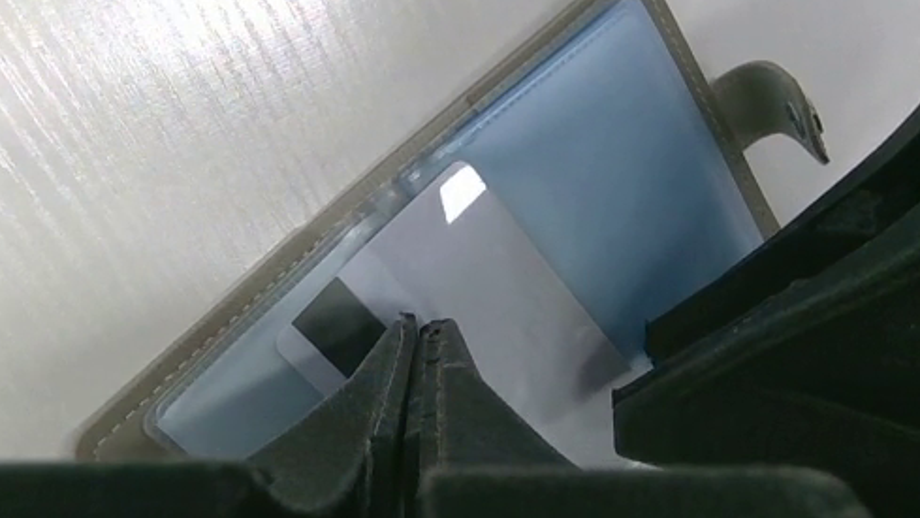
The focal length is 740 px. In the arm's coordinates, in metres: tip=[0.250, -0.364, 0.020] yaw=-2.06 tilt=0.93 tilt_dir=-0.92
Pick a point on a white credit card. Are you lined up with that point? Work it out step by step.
White credit card: pixel (454, 255)
Where the gripper would land if it went straight down: (407, 331)
Error right in the picture: about 0.010 m
Error up in the picture: about 0.015 m
Picture right, in the arm's axes = (cos(yaw), sin(yaw)) = (cos(-2.06), sin(-2.06)) = (-0.470, -0.883)
Picture up, in the arm's axes = (-sin(yaw), cos(yaw)) = (0.883, -0.470)
Move = error right * picture right + error up * picture up = 0.010 * (-0.470, -0.883) + 0.015 * (0.883, -0.470) = (0.009, -0.016) m
New position = tip + move = (0.250, -0.364) + (0.009, -0.016) = (0.259, -0.380) m
Length of the move = sqrt(0.009^2 + (-0.016)^2) = 0.018 m
Lined up (within 0.02 m)? 0.018 < 0.02, so yes
